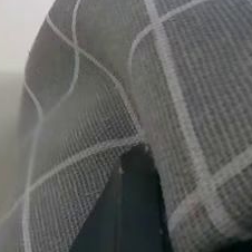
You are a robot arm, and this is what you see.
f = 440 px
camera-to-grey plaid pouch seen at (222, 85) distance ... 6.7 cm
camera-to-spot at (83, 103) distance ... 12.2 cm
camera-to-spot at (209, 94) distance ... 6.8 cm
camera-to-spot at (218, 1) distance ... 7.9 cm
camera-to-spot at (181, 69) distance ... 7.4 cm
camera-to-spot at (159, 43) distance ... 8.2 cm
